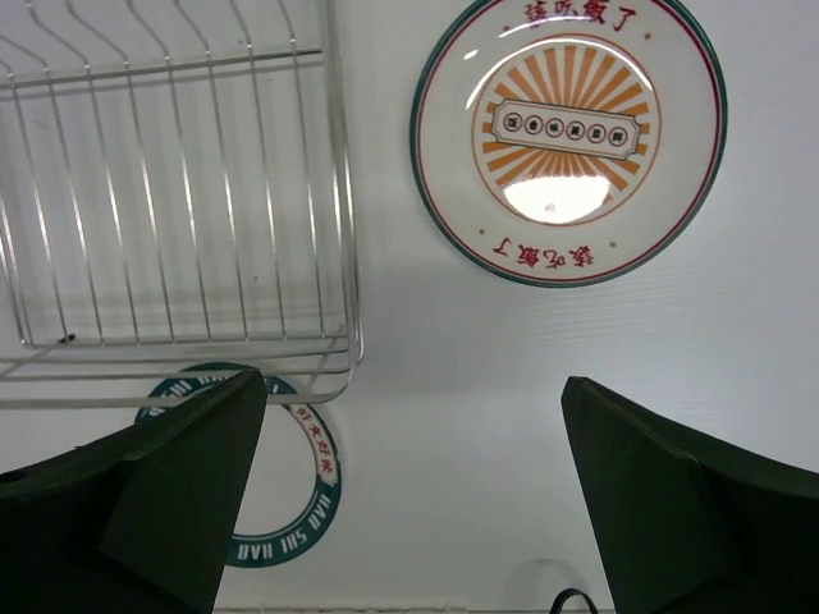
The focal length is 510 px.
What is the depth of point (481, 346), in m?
0.375
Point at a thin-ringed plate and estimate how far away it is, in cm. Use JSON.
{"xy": [570, 120], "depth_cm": 33.9}
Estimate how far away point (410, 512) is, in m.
0.408
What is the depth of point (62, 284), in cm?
40.5
